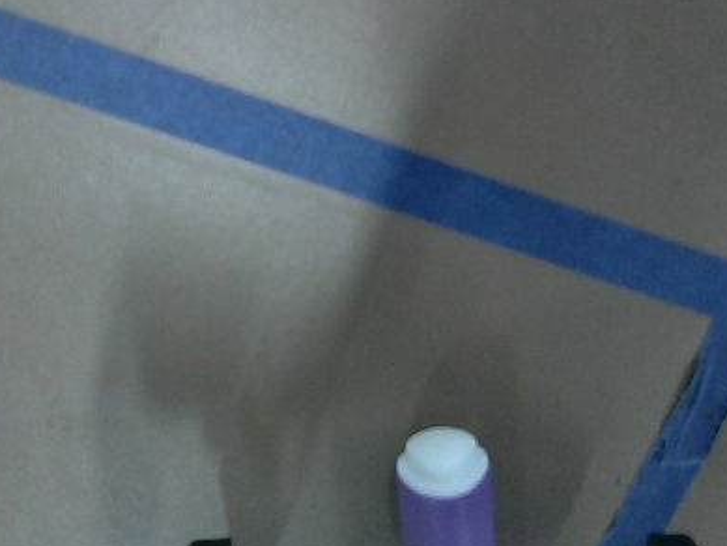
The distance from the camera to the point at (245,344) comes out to 14.5 cm.
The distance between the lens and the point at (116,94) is 13.1 cm.
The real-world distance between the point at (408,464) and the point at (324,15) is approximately 7.4 cm.
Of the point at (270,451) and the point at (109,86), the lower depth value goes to the point at (109,86).
